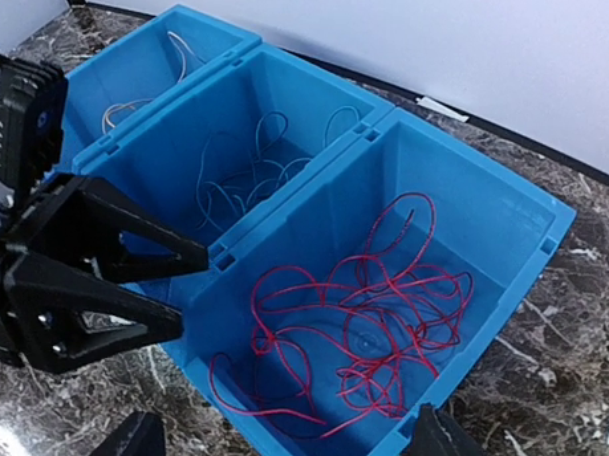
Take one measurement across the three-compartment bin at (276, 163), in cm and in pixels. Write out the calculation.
Physical size ≈ 23.9 cm
Edge pixels: (180, 364), (423, 121)
Size in pixels = sqrt((423 - 180)^2 + (364 - 121)^2) = 344 px
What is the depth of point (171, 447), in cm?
30.7
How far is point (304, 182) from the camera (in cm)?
29.8
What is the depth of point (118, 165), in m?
0.357
